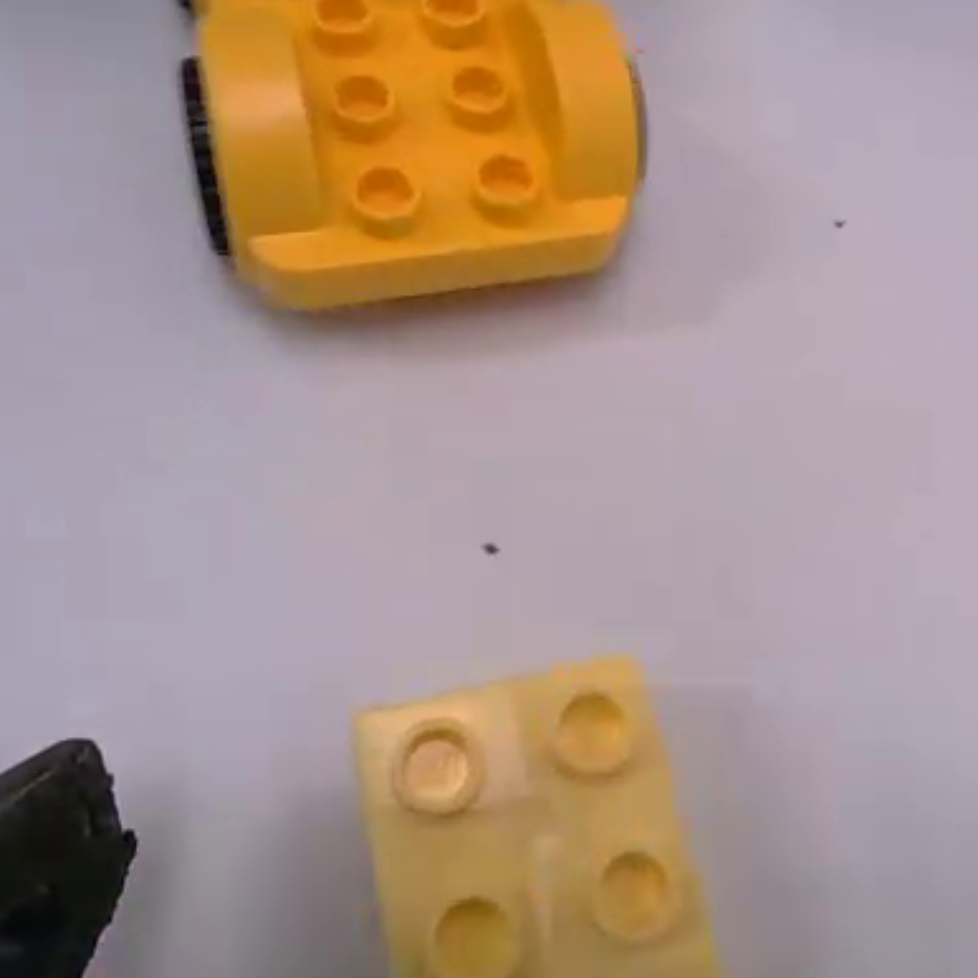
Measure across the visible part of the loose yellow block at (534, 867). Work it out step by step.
Actual size ≈ 3.1 cm
Opposite edges: (380, 902), (684, 835)
Size in the image = √((684 − 380)² + (902 − 835)²) = 311 px
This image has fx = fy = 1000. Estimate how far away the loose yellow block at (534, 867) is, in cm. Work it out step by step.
Distance from the camera = focal length × actual size ÷ size in the image = 1000 × 3.1 ÷ 311 = 10.0 cm
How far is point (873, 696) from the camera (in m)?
0.136
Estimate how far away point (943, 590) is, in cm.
14.5
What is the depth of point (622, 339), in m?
0.153
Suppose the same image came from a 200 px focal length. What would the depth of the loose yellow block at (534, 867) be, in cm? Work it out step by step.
Distance from the camera = focal length × actual size ÷ size in the image = 200 × 3.1 ÷ 311 = 2.0 cm
